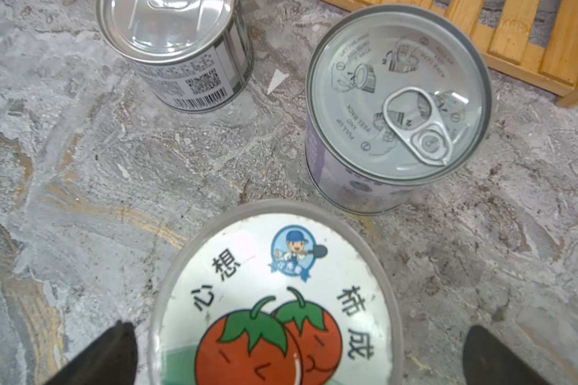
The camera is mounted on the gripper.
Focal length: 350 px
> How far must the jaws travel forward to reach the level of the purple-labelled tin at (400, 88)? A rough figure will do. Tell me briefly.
Something like 8 centimeters.
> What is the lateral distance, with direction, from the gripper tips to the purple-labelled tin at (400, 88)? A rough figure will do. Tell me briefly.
4 centimeters to the right, approximately.
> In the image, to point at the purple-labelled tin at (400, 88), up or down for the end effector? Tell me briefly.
Up, toward the purple-labelled tin at (400, 88).
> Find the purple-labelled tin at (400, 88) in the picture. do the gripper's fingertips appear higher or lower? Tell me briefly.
In the picture, the gripper's fingertips appear lower than the purple-labelled tin at (400, 88).
